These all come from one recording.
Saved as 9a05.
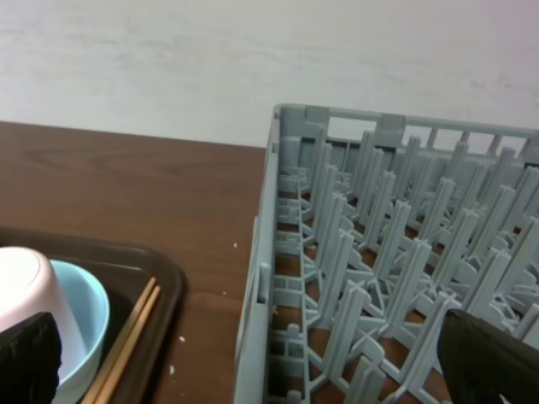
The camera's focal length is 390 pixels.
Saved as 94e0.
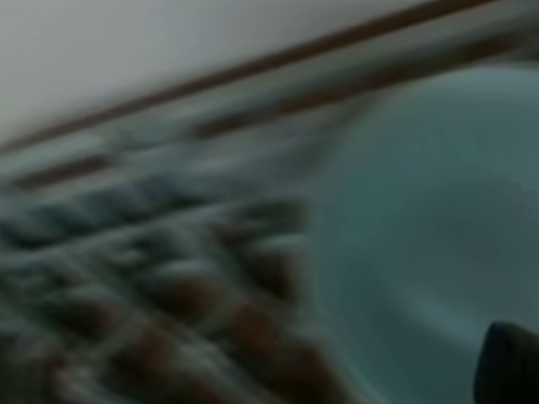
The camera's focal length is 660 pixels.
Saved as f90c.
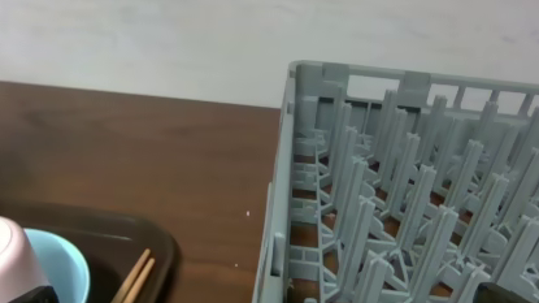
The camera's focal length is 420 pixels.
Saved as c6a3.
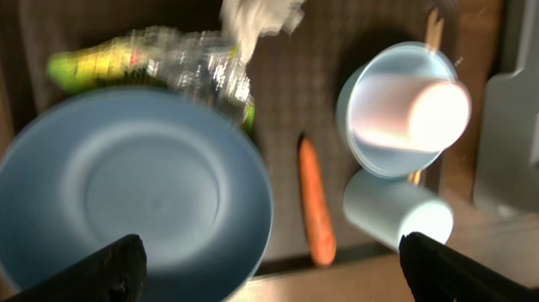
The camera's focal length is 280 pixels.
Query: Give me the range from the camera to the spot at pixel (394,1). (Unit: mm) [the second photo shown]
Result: Maybe 408 mm.
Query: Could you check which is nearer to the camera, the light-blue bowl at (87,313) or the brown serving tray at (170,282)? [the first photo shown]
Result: the light-blue bowl
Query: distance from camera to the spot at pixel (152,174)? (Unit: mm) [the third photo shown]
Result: That's 442 mm.
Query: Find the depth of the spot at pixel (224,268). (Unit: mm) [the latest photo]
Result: Close to 260 mm.
